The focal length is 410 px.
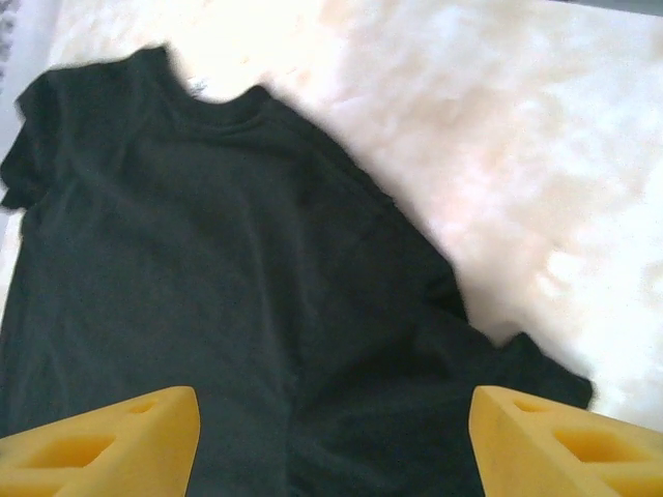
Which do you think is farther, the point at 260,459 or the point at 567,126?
the point at 260,459

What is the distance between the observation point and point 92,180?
1.373 feet

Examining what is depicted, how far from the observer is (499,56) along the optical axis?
0.23 m

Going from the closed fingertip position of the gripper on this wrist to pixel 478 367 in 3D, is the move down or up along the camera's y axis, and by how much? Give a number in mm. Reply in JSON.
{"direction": "down", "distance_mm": 27}

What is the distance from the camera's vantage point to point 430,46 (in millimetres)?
247

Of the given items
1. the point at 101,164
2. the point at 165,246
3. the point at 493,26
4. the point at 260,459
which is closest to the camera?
the point at 493,26

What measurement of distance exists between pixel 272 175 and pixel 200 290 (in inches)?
4.70

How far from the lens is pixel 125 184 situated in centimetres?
39.4

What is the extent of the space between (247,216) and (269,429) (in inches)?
6.35

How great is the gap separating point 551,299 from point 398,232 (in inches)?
3.61

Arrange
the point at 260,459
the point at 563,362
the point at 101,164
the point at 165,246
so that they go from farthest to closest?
the point at 101,164 > the point at 165,246 > the point at 260,459 > the point at 563,362

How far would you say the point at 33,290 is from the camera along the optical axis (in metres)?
0.49

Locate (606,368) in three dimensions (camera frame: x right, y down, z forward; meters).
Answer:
(0.134, 0.056, 0.197)

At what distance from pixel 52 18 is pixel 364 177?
498 mm

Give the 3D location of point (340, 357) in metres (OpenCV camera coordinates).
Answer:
(0.006, 0.069, 0.268)

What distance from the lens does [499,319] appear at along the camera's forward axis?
0.22 m

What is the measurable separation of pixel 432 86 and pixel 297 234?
0.430 feet

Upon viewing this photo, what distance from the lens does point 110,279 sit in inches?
16.14

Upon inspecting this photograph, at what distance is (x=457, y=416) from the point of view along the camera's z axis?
0.23 meters

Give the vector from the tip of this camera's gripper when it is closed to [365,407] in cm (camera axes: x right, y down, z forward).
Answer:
(1.9, 5.8, 15.1)

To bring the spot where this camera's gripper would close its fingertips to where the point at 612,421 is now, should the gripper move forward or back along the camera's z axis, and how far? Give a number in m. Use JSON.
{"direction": "back", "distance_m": 0.021}

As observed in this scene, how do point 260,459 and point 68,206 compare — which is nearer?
point 260,459

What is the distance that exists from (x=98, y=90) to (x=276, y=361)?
0.34m

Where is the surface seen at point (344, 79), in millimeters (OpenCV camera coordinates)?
(9, -119, 279)

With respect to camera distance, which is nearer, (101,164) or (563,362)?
(563,362)

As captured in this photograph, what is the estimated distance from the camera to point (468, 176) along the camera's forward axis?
0.767ft

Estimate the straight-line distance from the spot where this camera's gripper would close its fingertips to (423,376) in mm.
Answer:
154
